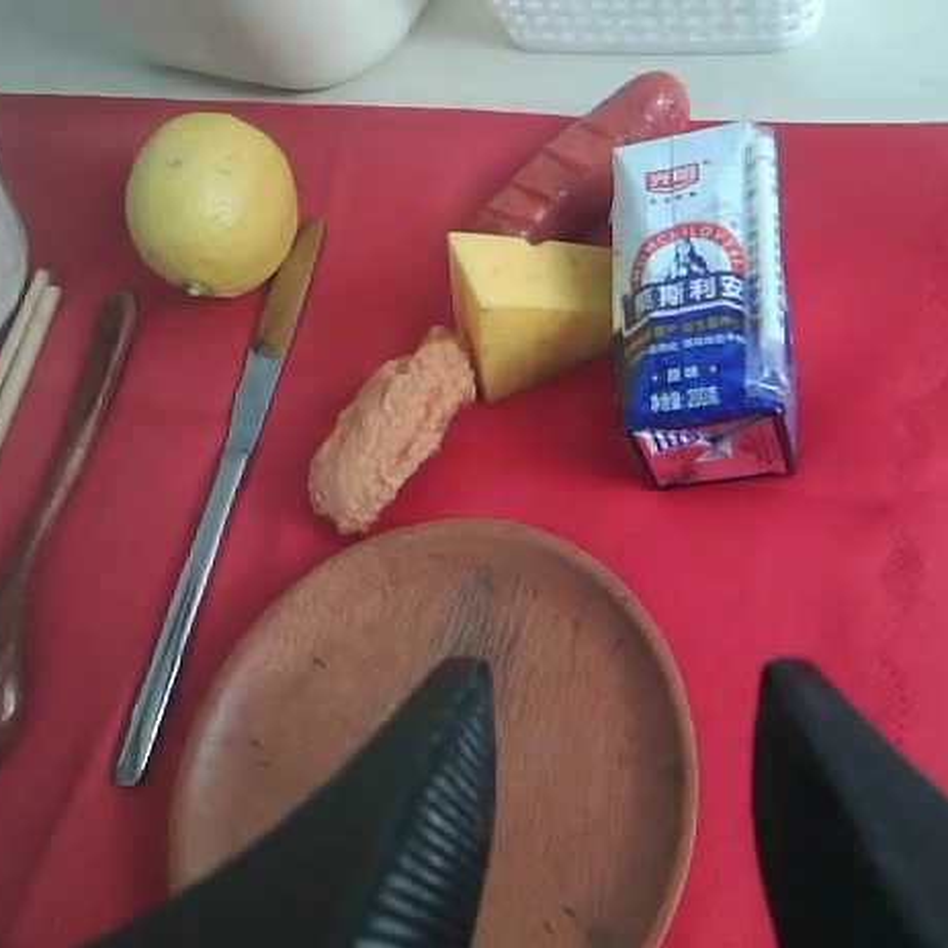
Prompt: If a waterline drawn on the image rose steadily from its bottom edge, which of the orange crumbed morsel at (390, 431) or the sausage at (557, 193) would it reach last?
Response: the sausage

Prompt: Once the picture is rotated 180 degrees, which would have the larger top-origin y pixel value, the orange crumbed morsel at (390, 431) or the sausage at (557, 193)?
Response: the sausage

